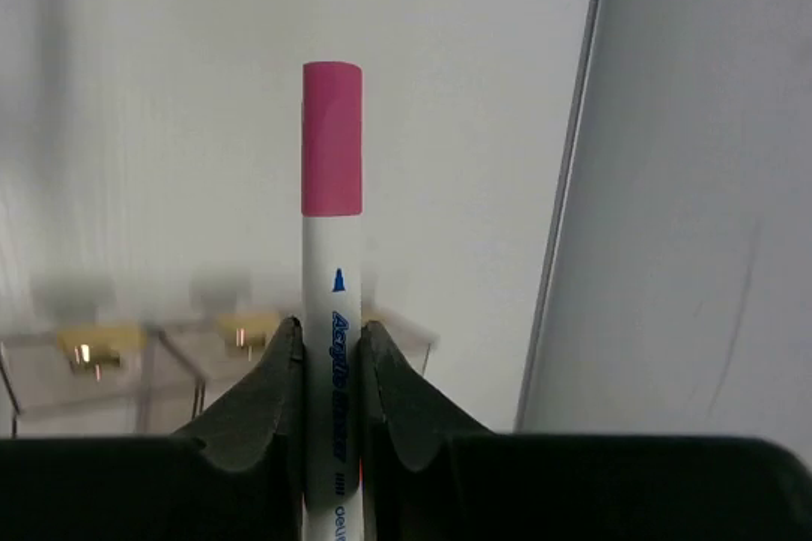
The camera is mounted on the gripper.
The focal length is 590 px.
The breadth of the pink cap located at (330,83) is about one centimetre.
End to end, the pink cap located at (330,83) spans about three centimetres.
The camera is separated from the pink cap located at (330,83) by eleven centimetres.
